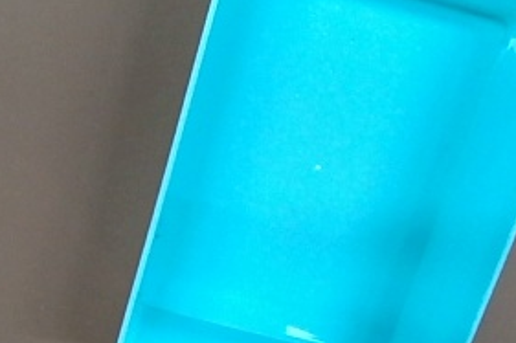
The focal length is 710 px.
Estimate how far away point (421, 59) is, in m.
0.542
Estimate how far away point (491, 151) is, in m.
0.509
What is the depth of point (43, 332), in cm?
60.6
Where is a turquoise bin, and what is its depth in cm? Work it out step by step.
Pixel: (381, 92)
Edge pixels: (178, 135), (515, 231)
Span in pixels = √((515 - 178)² + (231 - 135)²) = 350 px
True span ≈ 25.0 cm
Distance = focal length × true span / span in pixels = 710 × 25.0 / 350 = 50.7 cm
